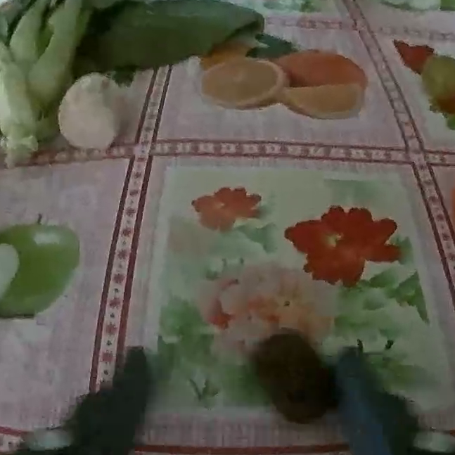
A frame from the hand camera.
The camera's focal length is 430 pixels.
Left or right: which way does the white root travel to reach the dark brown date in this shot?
Right.

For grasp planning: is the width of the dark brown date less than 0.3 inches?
No.

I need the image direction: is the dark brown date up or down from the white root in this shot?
Down.

